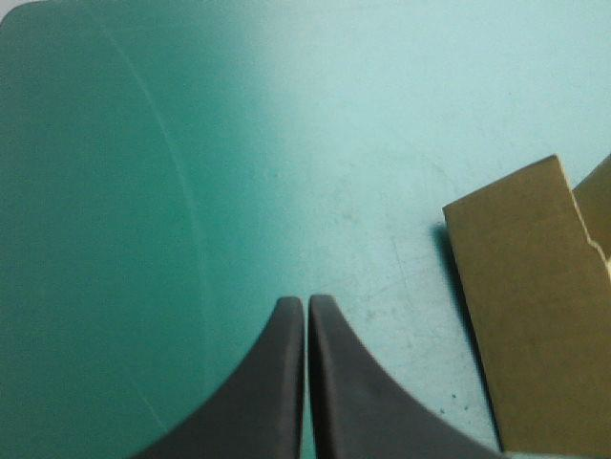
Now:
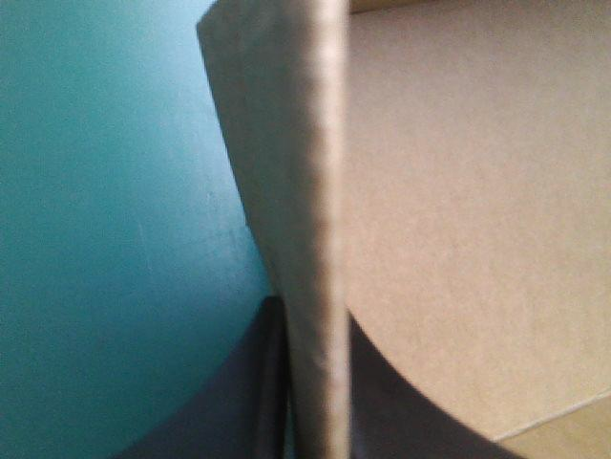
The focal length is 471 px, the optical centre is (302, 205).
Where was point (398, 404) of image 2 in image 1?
on the gripper
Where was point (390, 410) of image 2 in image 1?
on the gripper
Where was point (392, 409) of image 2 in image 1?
on the gripper
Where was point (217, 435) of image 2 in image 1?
on the gripper
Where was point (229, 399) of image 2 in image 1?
on the gripper
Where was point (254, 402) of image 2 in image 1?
on the gripper
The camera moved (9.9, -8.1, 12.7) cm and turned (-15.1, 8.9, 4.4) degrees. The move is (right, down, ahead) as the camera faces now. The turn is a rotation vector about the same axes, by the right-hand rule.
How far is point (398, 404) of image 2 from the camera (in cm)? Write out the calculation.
Match in image 1: it moves with the camera, so can't triangulate
Depth by eye: about 7.1 cm
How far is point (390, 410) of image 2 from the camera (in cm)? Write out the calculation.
Match in image 1: it moves with the camera, so can't triangulate
Depth by eye: about 7.0 cm
